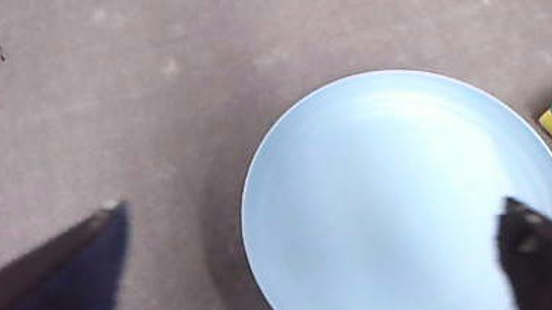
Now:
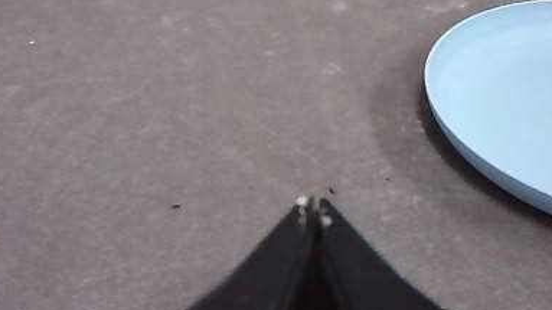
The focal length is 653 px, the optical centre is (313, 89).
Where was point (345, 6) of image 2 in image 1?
[175, 66]
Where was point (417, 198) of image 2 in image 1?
out of view
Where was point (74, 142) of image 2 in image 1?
out of view
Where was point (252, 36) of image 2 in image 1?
[88, 129]
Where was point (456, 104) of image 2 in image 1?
[273, 217]
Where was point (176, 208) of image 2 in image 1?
out of view
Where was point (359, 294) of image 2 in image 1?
on the gripper
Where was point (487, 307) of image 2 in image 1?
out of view
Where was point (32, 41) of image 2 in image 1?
out of view
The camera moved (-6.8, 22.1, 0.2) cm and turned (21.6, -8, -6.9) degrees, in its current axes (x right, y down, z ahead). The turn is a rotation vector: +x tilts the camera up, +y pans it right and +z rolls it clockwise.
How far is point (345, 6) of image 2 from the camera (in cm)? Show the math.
In image 1: (175, 66)
Lens distortion: small
Corrected for the turn = (175, 66) rotated by (-21.6, 8, 6.9) degrees = (252, 307)
Disparity in y = 307 − 6 = 301 px
Pixels from centre = 307 − 89 = 218 px
Depth = (focal length × move down − pixels from centre × move ahead) ÷ disparity = (653 × 22.1 − 218 × 0.2) ÷ 301 = (14431.3 − 43.6) ÷ 301 = 14387.7 ÷ 301 = 47.8 cm
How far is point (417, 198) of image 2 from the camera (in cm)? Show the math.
In image 1: out of view, so can't triangulate
Depth ≈ 30.5 cm
